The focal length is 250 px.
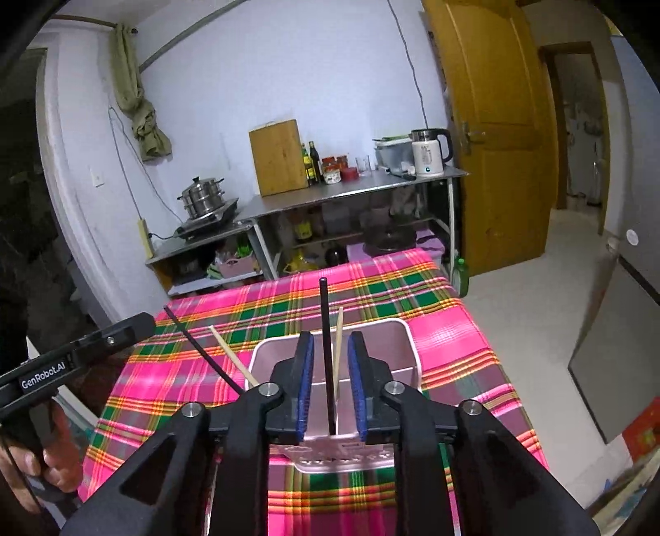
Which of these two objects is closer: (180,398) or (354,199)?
(180,398)

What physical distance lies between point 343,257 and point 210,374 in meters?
1.321

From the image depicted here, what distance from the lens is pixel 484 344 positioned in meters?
0.317

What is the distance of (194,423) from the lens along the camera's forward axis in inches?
2.48

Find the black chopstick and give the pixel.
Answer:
(326, 342)

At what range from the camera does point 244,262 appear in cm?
129.1

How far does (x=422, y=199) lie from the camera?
1482mm

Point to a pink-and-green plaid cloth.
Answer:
[413, 289]

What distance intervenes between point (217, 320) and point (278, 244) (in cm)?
104.2

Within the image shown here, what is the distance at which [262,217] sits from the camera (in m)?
1.310

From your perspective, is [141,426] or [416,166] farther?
[416,166]

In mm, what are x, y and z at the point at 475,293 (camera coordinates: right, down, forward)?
(902, 99, 1377)

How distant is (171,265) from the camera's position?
4.603ft

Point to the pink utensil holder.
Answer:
[408,359]

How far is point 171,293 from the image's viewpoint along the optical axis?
138.5 cm

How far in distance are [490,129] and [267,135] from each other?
4.290 ft

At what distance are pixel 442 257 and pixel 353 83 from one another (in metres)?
1.182

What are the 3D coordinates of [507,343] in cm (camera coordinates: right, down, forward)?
(90.4, 33.6, 102.0)

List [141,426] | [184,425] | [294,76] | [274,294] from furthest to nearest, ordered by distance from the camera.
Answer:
[294,76]
[274,294]
[141,426]
[184,425]

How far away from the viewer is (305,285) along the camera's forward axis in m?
0.582
